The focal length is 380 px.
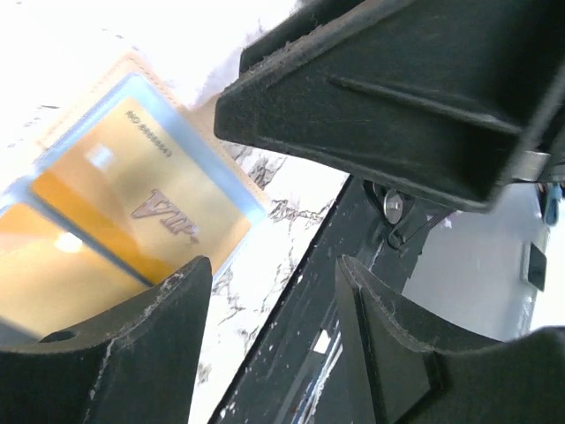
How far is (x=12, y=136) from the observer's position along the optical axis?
0.145m

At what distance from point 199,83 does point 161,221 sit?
7.5cm

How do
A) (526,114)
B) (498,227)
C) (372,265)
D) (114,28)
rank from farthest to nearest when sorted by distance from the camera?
1. (498,227)
2. (372,265)
3. (114,28)
4. (526,114)

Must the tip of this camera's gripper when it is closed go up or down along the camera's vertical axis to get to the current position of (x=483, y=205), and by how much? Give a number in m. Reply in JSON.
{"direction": "up", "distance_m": 0.022}

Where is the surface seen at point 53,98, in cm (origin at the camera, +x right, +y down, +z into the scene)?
(-9.1, -4.5, 15.4)

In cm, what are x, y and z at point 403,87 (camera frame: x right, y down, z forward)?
(3.3, -3.3, 10.1)

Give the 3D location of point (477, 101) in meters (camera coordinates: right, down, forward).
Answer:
(0.052, -0.030, 0.101)

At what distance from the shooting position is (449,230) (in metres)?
0.426

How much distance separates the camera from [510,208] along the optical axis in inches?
23.71

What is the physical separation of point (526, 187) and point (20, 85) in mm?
749

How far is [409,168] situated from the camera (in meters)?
0.112

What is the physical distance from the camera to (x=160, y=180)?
0.612 ft

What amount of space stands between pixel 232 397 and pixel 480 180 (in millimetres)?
182

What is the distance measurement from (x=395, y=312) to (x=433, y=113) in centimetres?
5.6

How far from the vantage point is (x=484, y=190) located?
104 mm

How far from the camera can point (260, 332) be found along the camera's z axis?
23.4cm

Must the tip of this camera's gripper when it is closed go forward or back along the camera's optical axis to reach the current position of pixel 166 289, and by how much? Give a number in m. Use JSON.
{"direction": "back", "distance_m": 0.043}

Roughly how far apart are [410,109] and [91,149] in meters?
0.131

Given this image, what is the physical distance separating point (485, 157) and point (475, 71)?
2.3 cm

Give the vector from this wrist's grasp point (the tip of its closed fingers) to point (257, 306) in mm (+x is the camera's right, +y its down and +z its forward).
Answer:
(-12, 36, 81)

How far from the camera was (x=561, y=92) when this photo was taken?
0.086 meters

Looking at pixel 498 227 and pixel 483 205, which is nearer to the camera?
pixel 483 205

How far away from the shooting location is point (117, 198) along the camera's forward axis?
0.565ft

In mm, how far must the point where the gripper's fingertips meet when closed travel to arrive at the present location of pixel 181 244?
66

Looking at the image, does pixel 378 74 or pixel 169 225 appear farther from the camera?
pixel 169 225

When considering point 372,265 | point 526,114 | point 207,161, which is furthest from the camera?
point 372,265

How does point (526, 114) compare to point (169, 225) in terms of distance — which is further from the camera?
point (169, 225)
